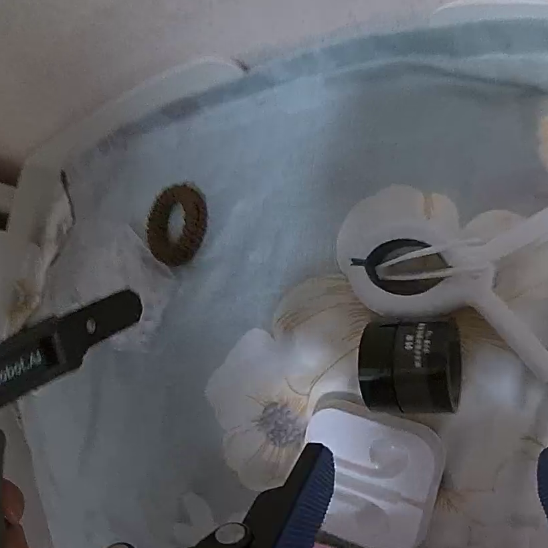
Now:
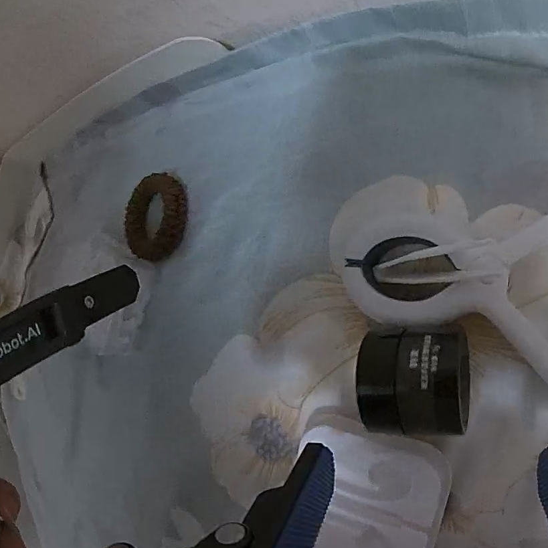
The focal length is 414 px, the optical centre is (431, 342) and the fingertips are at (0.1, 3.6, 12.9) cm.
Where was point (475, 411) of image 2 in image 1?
[466, 392]
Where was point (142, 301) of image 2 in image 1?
[161, 305]
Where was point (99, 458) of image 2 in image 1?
[114, 450]
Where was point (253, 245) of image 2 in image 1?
[267, 249]
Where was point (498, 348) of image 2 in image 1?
[486, 337]
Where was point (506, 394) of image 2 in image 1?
[494, 378]
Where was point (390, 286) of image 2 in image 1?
[390, 282]
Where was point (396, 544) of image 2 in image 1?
[393, 519]
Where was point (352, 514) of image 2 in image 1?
[353, 491]
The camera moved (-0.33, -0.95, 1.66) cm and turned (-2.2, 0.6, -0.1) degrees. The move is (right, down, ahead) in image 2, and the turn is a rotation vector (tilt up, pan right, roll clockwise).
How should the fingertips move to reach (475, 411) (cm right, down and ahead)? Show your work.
Same point in image 1: (466, 392)
Lens distortion: small
With the camera's turn undone = (466, 392) rotated by (2.2, -0.6, 0.1) degrees = (461, 376)
Disparity in y = 376 - 411 = -35 px
Pixels from centre = 376 - 342 = 34 px
Depth = (focal length * move down - pixels from centre * move ahead) / disparity = (414 * (-0.95) - 34 * 1.66) / (-35) = (-393.3 - 56.44) / (-35) = -449.74 / (-35) = 12.8 cm
Right of the camera = (x - centre x) * depth / focal length = (475 - 431) * 12.8 / 414 = 1.4 cm
Down from the camera = (y - centre y) * depth / focal length = (411 - 342) * 12.8 / 414 = 2.1 cm
From the fingertips = (right, down, depth) - fingertips = (1.4, 2.1, 12.8) - (0.1, 3.6, 12.9) = (1.3, -1.5, -0.1) cm
Between the fingers? maybe
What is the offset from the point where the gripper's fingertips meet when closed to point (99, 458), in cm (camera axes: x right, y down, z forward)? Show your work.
Same point in image 1: (114, 450)
Lens distortion: too large to triangulate
Depth ≈ 16.8 cm
Right of the camera ≈ -18.6 cm
Down from the camera ≈ 6.5 cm
From the fingertips = (right, down, depth) - fingertips = (-18.6, 6.5, 16.8) - (0.1, 3.6, 12.9) = (-18.7, 2.9, 3.9) cm
Between the fingers? no
